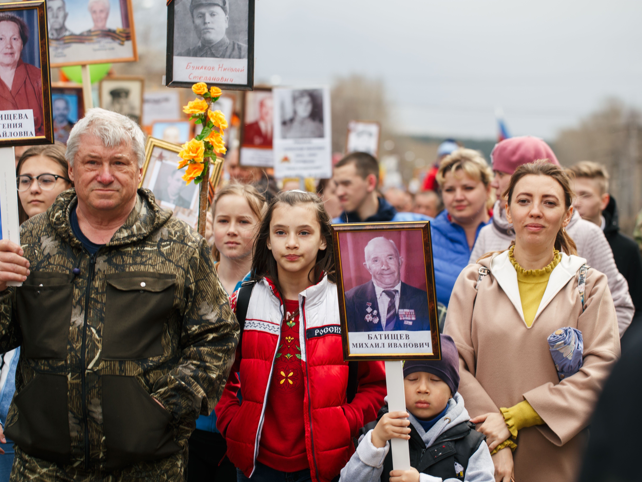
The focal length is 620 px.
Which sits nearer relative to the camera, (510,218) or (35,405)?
(35,405)

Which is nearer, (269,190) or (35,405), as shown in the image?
(35,405)

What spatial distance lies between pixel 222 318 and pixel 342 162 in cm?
421

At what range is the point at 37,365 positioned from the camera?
251 cm

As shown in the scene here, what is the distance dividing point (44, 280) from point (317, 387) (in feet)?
4.17

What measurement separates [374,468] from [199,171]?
73.4 inches

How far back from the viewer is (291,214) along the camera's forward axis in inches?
124

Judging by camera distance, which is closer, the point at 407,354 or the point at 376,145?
the point at 407,354

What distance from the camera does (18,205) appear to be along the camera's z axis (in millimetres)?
3661

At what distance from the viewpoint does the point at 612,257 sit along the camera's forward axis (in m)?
3.96

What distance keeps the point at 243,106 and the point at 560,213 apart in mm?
5001

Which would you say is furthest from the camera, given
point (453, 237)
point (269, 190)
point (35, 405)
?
point (269, 190)

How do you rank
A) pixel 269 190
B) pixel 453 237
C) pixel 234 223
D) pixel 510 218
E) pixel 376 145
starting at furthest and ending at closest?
pixel 376 145, pixel 269 190, pixel 453 237, pixel 234 223, pixel 510 218

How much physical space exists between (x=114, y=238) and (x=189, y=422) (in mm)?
833

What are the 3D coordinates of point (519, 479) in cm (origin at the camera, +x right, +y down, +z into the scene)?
(91, 110, 285)

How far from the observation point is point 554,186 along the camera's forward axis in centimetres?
310

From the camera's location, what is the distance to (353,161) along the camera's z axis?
6.55 metres

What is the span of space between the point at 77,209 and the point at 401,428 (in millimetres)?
1681

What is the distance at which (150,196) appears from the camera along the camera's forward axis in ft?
9.27

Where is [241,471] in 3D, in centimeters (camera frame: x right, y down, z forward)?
(-39, 114, 307)

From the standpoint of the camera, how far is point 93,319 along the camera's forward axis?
8.10ft

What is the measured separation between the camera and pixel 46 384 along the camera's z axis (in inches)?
97.1

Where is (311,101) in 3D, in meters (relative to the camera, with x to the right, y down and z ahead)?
(-0.11, -1.60, 7.10)
